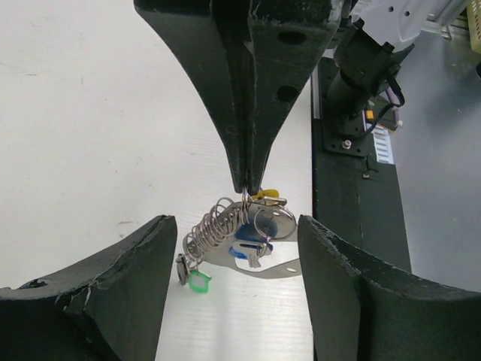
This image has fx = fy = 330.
Lateral offset, tool tip to the green key (cm)? Digits only. Count right as positive.
-4.3
What forward advance puts the fingertips level with the green key (cm)? Digits only.
7.3
